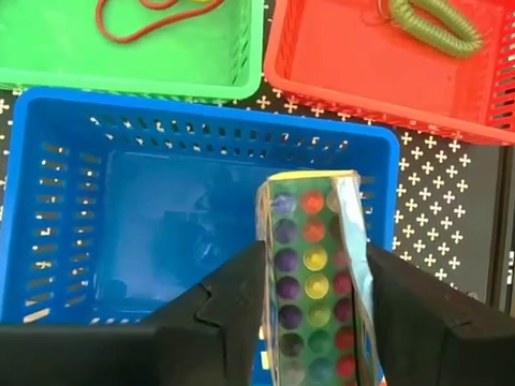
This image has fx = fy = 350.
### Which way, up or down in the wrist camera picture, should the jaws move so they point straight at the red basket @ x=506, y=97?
Up.

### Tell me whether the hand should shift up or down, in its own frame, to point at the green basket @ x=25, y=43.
Up.

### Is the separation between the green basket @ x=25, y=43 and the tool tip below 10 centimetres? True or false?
False.

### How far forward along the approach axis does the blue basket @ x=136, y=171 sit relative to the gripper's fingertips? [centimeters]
8.3 centimetres.

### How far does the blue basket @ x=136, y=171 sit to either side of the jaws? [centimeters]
Left: 9.1 centimetres.

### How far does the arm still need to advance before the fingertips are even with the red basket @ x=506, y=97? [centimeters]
11.5 centimetres.

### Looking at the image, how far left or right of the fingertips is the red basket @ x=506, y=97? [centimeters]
Right: 12.0 centimetres.

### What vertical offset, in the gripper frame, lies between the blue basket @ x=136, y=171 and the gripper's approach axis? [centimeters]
Up: 0.2 centimetres.

